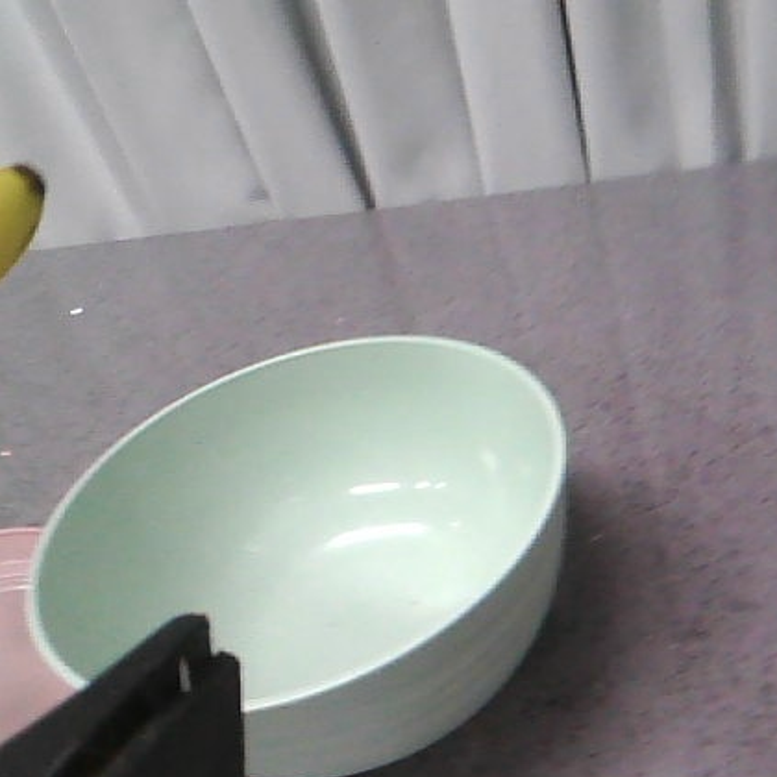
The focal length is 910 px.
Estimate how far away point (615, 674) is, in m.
0.36
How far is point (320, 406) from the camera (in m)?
0.42
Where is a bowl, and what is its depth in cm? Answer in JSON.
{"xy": [346, 500], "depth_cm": 43.1}
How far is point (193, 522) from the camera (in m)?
0.40
